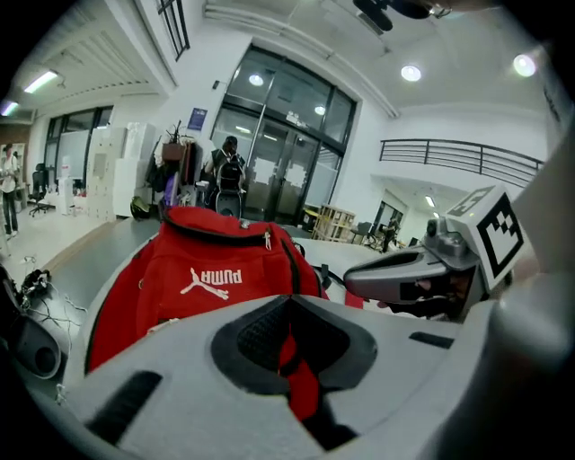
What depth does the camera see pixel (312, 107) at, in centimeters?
The camera is 280.8 cm from pixel (312, 107).
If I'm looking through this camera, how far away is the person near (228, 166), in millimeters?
It's about 1436 mm away.
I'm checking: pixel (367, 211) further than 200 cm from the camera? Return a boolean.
true
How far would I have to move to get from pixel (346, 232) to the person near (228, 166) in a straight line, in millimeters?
They're about 2417 mm apart.
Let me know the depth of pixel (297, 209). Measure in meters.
Looks like 3.710 m.
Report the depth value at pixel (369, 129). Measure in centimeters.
I'd estimate 324.3 cm.
